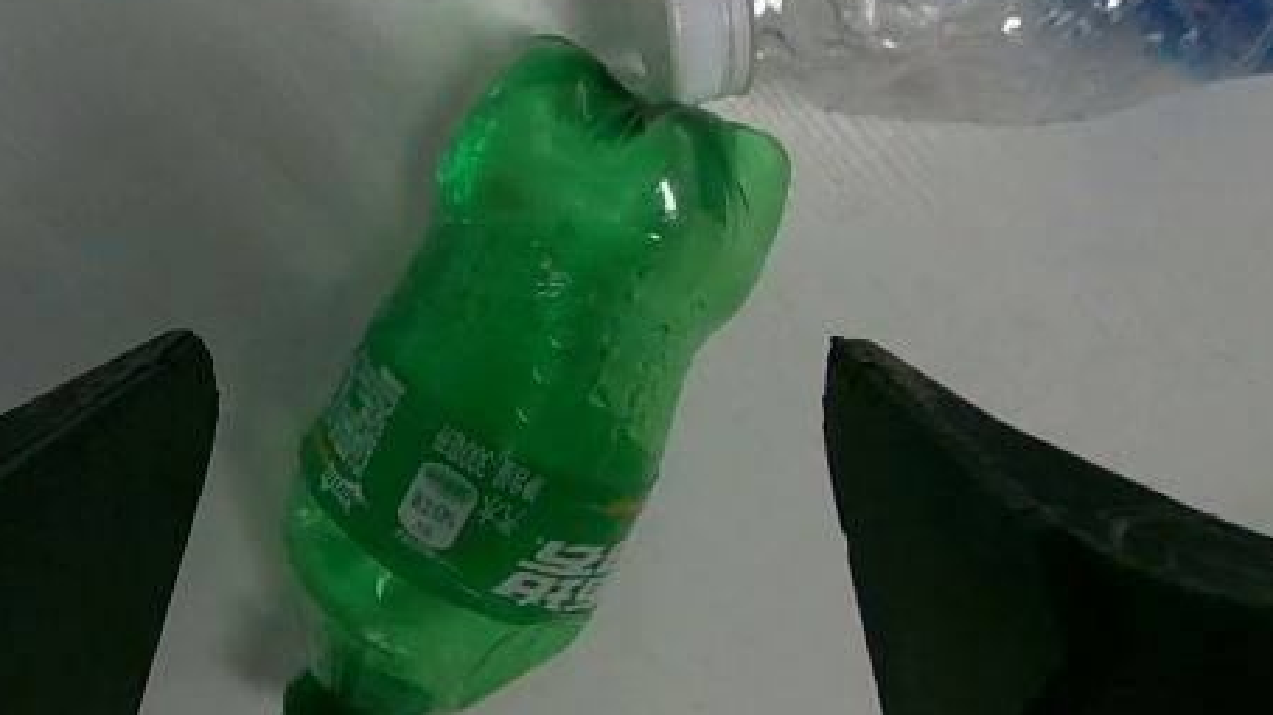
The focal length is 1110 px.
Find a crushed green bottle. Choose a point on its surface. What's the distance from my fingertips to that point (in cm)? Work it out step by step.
Where the fingertips would meet: at (514, 361), depth ≈ 14.9 cm
Crushed green bottle: at (483, 450), depth ≈ 18.1 cm
Ahead = object depth - fingertip depth = 18.1 - 14.9 = 3.2 cm
Right of the fingertips ≈ -0.6 cm
Down from the fingertips ≈ 1.8 cm
Distance = √(ahead² + right² + down²) = √(3.2² + (-0.6)² + 1.8²) = 3.7 cm
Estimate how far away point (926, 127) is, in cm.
23.6
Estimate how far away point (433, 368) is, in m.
0.18
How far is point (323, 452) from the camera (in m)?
0.20
